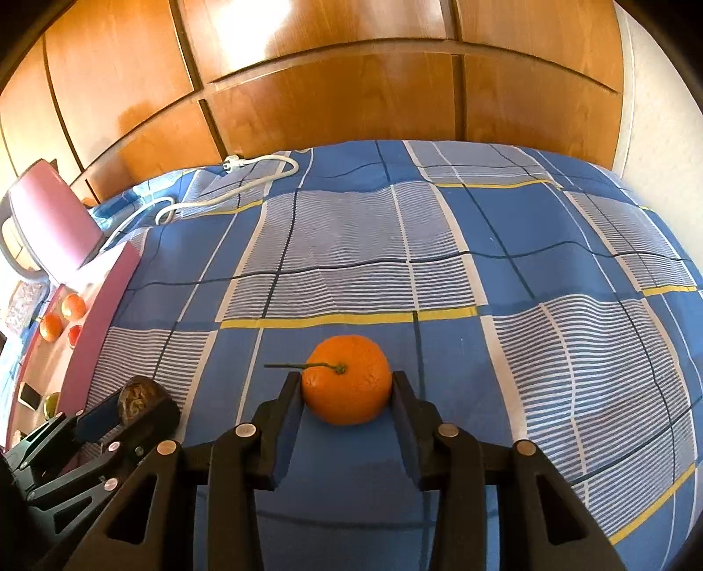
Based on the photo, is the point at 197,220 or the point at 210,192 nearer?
the point at 197,220

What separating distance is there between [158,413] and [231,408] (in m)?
0.044

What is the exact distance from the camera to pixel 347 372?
0.102 m

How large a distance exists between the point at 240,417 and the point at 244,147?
0.416 metres

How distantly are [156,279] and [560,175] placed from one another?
49.0 centimetres

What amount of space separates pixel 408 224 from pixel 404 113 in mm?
255

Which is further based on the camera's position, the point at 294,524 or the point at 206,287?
the point at 206,287

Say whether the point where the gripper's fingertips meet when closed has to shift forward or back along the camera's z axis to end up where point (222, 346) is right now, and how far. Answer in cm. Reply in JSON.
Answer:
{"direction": "forward", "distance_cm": 2.9}

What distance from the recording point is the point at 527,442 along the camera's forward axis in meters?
0.065

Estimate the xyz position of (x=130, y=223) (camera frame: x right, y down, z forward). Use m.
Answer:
(-0.383, -0.149, 0.350)

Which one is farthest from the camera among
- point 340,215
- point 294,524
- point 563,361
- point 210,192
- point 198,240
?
point 210,192

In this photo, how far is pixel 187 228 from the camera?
26.3cm

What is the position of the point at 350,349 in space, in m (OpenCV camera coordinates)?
(0.002, 0.017, 0.108)

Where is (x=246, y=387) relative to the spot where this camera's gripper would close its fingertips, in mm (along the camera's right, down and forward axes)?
(-55, 8, 8)

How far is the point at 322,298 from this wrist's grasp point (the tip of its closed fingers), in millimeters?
61

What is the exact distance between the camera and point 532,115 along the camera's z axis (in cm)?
27.6

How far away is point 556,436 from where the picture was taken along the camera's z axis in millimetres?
84

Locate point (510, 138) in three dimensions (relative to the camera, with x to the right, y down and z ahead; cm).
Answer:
(27.3, -27.9, 31.9)

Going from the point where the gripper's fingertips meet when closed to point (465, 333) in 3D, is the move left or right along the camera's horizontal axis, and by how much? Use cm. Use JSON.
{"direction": "right", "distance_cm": 6.4}

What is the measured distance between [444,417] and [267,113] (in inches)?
17.25

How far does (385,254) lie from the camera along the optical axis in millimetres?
187

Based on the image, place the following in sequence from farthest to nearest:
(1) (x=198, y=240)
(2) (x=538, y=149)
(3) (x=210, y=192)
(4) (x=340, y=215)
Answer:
(2) (x=538, y=149) → (3) (x=210, y=192) → (1) (x=198, y=240) → (4) (x=340, y=215)

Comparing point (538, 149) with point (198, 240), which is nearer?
point (198, 240)

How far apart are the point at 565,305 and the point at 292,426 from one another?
0.552 feet

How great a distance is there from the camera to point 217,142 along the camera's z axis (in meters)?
0.355

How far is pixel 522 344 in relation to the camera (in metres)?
0.122

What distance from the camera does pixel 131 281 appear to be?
23.2cm
